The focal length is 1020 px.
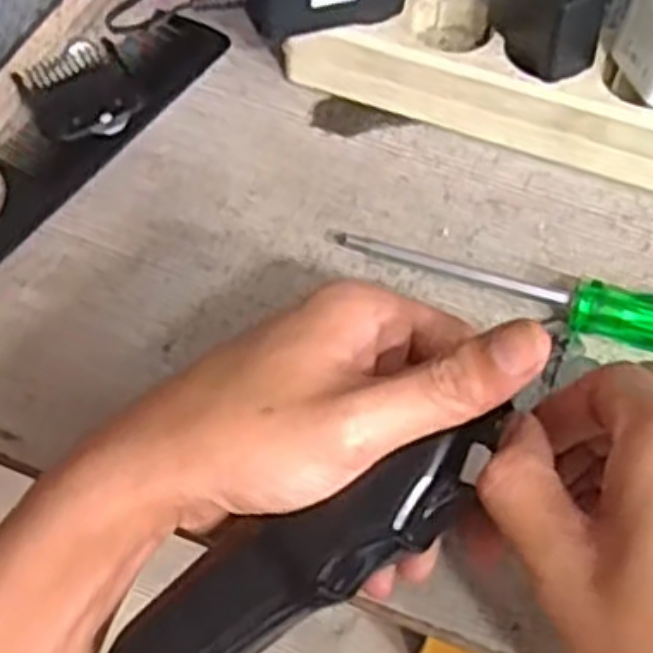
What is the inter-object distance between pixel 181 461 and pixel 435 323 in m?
0.099

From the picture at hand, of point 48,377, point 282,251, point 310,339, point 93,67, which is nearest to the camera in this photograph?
point 310,339

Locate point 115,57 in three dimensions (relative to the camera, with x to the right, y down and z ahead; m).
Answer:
(-0.099, -0.126, 0.498)

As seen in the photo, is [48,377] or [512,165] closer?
[48,377]

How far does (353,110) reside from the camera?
0.491m

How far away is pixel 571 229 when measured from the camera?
1.480ft

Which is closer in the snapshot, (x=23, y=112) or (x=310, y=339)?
(x=310, y=339)

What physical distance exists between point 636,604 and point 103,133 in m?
0.324

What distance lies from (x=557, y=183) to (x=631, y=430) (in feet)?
0.737

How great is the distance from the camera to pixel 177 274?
436 mm

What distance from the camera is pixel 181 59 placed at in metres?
0.503

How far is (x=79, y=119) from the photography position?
0.472 meters

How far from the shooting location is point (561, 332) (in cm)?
41.7

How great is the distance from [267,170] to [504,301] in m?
0.123

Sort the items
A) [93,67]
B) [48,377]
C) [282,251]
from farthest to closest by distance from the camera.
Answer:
[93,67]
[282,251]
[48,377]

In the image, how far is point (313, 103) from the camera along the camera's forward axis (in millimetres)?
492

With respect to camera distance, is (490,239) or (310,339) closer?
(310,339)

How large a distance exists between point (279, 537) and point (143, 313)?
135 millimetres

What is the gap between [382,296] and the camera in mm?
346

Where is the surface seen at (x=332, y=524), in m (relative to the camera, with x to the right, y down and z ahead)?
(0.002, 0.063, 0.321)

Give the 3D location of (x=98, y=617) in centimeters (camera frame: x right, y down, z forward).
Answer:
(-7.5, 9.6, 33.7)

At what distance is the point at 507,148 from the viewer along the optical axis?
18.87 inches

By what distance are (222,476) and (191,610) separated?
0.053 m
